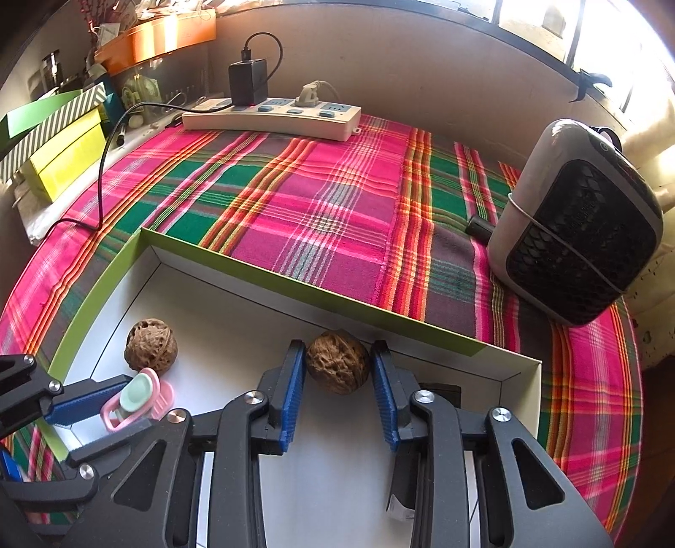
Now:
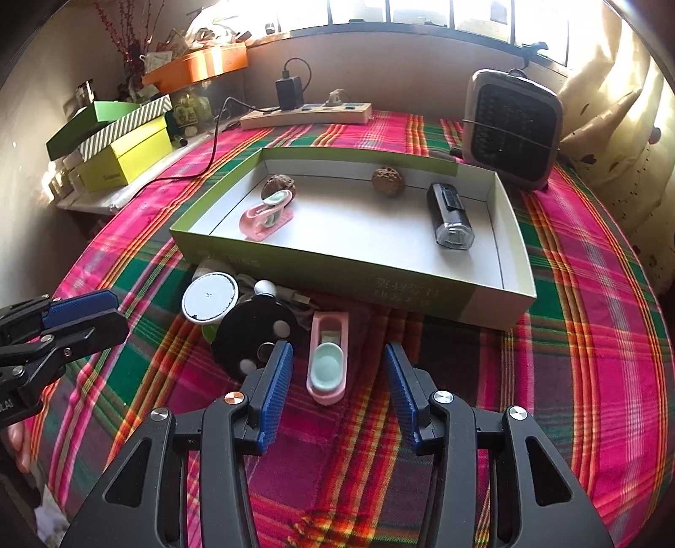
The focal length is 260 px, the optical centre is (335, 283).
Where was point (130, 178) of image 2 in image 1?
[54, 195]
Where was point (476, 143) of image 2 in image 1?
[521, 253]
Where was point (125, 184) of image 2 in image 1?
[50, 202]
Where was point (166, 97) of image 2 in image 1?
[100, 85]
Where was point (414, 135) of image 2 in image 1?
[414, 175]
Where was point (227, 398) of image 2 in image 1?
on the gripper
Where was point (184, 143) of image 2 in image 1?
[120, 143]
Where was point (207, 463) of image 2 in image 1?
on the gripper
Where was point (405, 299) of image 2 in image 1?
out of view
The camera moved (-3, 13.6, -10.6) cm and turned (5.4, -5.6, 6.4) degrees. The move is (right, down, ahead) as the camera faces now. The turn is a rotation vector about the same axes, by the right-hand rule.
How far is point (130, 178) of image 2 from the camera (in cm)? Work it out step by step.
In image 1: (54, 195)
Lens distortion: too large to triangulate
Depth ≈ 35.7 cm
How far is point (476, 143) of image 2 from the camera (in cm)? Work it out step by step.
In image 1: (521, 253)
Lens distortion: too large to triangulate
Depth ≈ 22.9 cm
